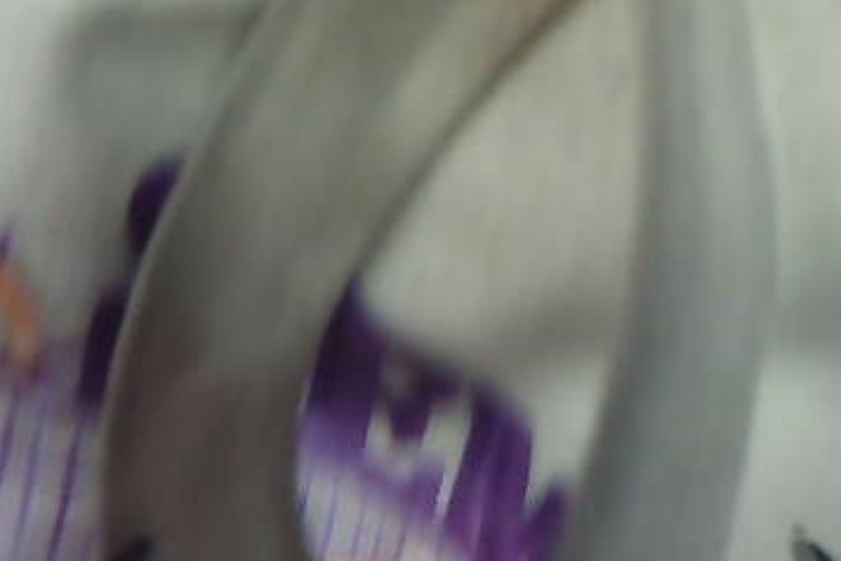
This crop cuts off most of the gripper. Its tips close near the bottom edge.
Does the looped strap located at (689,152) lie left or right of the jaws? Right, judging by the image.
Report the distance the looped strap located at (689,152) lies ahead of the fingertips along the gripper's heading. 0.056 m along the approach axis.
